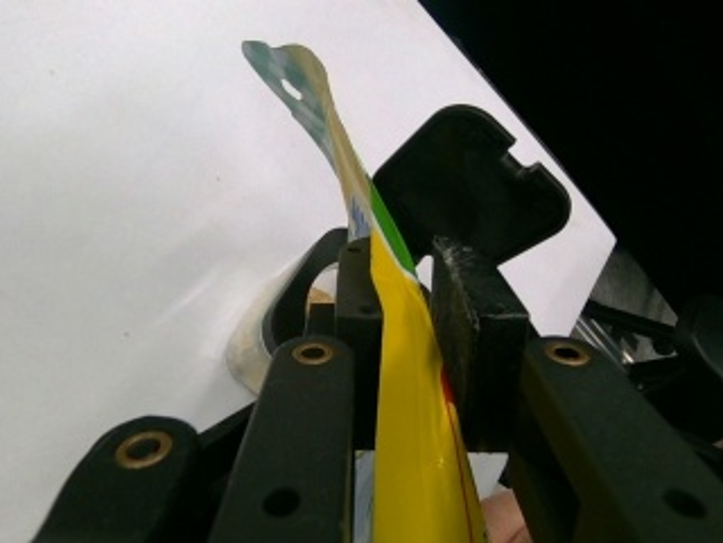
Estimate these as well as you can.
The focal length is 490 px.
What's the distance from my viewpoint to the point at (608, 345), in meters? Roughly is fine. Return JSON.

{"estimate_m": 1.48}

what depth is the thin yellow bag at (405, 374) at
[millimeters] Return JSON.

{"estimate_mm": 84}

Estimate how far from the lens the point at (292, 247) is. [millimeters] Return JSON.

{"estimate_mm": 315}

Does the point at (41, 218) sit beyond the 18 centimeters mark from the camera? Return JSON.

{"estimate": true}

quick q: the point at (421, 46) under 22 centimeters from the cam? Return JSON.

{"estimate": false}

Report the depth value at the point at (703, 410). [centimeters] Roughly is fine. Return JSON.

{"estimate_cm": 42}

